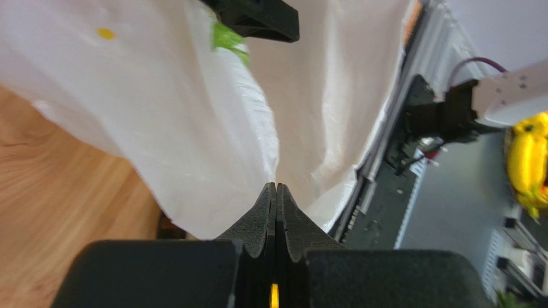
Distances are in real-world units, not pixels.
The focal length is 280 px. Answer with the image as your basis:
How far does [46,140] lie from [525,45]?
89.7 centimetres

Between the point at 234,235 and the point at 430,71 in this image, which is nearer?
the point at 234,235

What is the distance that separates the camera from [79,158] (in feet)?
0.864

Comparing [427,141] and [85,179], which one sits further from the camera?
[427,141]

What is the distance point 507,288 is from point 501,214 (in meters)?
0.192

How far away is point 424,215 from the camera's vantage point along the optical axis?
54.4cm

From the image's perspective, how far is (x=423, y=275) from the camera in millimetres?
32

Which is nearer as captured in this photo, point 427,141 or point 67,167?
point 67,167

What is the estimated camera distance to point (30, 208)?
0.244 m

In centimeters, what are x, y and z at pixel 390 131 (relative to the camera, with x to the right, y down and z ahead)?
(20.2, -4.6, 49.7)

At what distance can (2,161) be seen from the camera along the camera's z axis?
235mm

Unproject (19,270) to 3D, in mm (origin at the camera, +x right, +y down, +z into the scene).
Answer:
(-224, 99, 239)

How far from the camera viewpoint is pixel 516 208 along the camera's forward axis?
75.2 cm

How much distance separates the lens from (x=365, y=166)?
475 mm

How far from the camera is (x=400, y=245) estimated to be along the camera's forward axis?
502mm

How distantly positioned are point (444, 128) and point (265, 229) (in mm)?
446

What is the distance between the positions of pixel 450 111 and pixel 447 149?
207 millimetres

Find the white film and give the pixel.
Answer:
[193, 115]
